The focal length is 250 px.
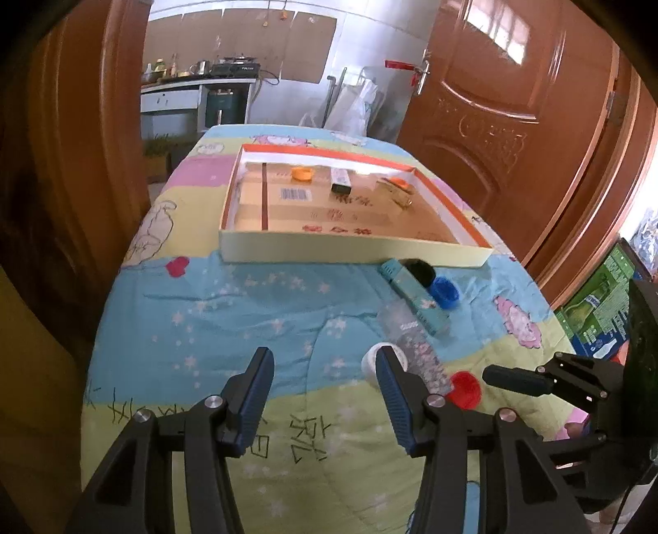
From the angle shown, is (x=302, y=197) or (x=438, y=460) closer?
(x=438, y=460)

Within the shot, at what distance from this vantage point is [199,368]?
13.5 cm

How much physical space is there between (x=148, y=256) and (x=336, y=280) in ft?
0.55

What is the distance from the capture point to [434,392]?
0.14m

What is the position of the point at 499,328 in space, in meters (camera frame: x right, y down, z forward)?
(0.179, 0.043, 0.216)

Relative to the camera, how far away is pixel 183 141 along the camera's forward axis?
140.0 cm

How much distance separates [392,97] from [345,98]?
0.34m

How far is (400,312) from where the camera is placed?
17.9cm

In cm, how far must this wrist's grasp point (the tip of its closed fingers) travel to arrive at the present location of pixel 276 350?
4.3

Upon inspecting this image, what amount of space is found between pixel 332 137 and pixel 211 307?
542 millimetres

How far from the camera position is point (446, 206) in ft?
1.10

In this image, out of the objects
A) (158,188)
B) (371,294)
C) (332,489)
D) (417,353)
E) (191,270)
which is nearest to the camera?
(332,489)

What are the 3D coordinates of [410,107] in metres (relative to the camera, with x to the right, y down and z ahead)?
(0.383, -0.825, 0.895)

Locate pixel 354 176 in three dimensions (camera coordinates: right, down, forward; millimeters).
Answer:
(43, -174, 369)

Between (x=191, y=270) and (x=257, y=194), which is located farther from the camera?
(x=257, y=194)

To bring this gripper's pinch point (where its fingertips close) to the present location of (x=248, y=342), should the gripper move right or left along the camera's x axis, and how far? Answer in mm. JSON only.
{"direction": "left", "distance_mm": 51}

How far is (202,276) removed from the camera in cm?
18.1

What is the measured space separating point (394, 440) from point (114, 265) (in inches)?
10.48

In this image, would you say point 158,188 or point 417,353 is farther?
point 158,188

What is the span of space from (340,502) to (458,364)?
0.450 ft

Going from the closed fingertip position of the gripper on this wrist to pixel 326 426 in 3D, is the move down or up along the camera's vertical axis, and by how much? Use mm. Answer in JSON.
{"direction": "down", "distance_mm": 46}

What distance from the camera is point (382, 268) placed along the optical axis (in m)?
0.23

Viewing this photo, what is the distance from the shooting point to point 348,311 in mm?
193

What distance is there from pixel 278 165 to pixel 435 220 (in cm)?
24.8

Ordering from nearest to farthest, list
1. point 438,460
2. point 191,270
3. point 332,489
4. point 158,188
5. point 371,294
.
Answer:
point 438,460 → point 332,489 → point 191,270 → point 371,294 → point 158,188

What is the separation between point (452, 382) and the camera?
0.521 feet

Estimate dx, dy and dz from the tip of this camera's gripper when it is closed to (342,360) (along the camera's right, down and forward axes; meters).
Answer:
(0.011, 0.014, 0.034)
